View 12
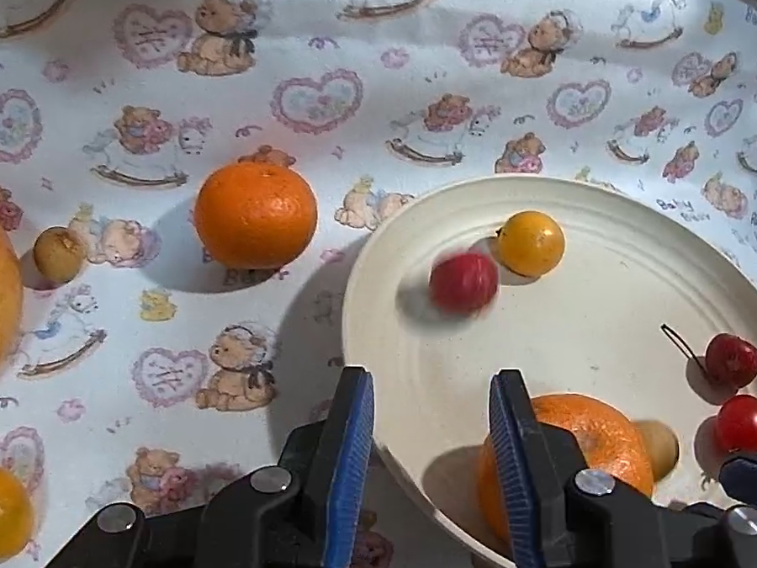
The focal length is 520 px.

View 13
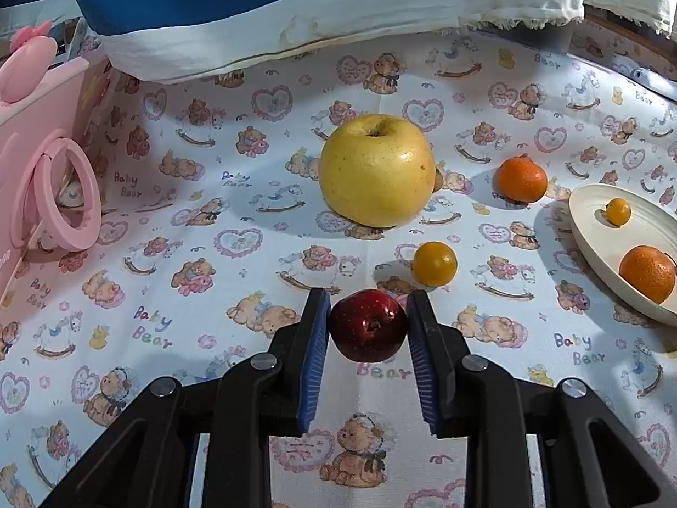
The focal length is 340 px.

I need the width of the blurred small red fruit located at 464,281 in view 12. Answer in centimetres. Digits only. 2.7
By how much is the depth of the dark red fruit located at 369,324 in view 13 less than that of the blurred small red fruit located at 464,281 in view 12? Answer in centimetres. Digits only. 8.6
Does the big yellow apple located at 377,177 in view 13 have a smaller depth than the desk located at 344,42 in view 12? no
